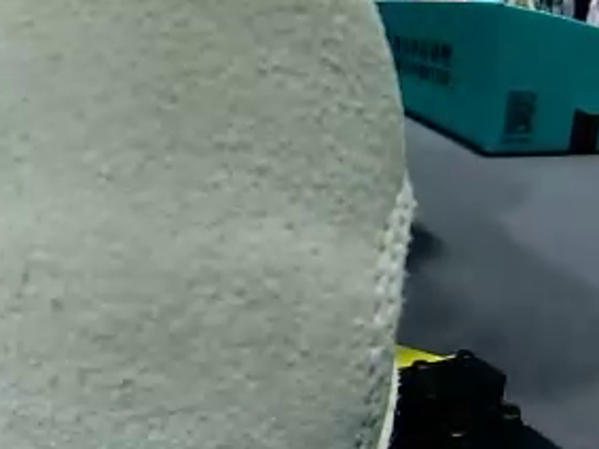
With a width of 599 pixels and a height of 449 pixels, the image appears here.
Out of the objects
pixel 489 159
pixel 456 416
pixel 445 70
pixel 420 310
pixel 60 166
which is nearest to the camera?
pixel 60 166

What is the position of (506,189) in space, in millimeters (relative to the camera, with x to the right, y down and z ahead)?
(167, -22, 329)

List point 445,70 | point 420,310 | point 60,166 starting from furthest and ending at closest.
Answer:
1. point 445,70
2. point 420,310
3. point 60,166

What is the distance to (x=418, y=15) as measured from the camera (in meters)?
0.48

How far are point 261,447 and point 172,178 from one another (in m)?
0.04

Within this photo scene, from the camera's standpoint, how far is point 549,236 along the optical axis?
259mm

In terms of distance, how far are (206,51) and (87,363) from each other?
0.04 m

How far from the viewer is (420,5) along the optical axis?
1.542 feet

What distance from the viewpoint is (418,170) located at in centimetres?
35.5

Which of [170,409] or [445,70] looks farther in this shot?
[445,70]

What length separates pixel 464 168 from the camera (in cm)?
36.6

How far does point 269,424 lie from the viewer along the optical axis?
0.172ft

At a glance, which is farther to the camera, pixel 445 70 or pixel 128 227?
pixel 445 70

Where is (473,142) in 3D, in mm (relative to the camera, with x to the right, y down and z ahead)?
(176, -74, 420)

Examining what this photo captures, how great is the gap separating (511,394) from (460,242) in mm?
115

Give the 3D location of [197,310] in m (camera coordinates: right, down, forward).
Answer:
(-0.011, 0.010, 0.049)

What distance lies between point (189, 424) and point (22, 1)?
5.7 centimetres

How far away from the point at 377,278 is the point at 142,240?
0.100ft

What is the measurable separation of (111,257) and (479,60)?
426mm

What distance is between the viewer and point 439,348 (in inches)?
6.55

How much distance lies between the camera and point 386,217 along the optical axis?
6.0 centimetres

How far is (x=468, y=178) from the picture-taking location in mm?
345

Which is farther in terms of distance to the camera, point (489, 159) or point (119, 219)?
point (489, 159)
